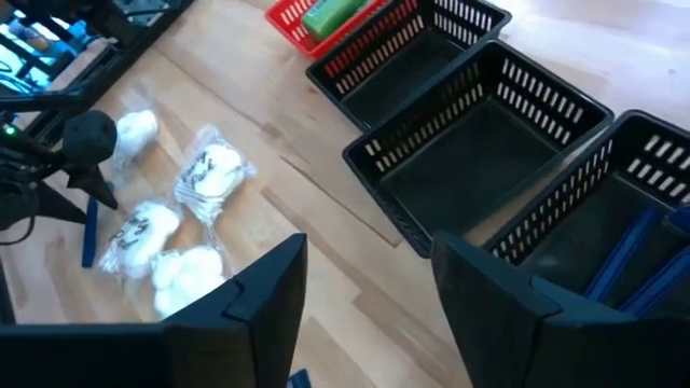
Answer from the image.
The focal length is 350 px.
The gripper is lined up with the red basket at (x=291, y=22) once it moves 74 millimeters to the left and 99 millimeters up.
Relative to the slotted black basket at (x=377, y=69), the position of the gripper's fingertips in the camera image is lower.
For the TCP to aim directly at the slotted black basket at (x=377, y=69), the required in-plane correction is 25 millimeters to the right and 46 millimeters up.
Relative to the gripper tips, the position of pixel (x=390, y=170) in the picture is higher.
